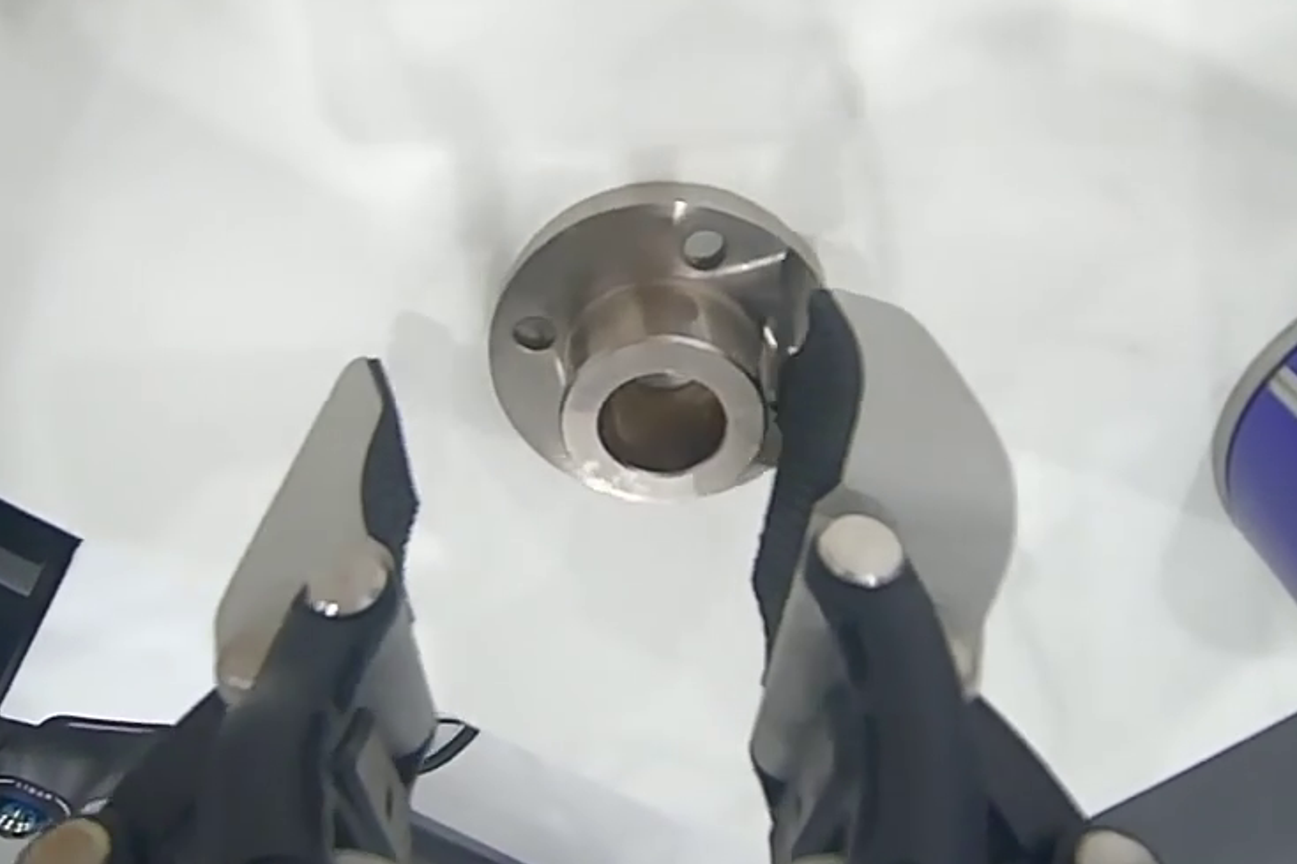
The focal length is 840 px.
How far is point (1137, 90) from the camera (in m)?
0.112
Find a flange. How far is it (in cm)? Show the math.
Pixel: (645, 320)
Edges: (604, 492), (686, 185)
Size in the image = √((686 − 604)² + (492 − 185)²) = 318 px
Physical size ≈ 4.7 cm
Depth = focal length × physical size / size in the image = 840 × 4.7 / 318 = 12.4 cm
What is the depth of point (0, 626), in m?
0.525
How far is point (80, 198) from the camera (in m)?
0.133
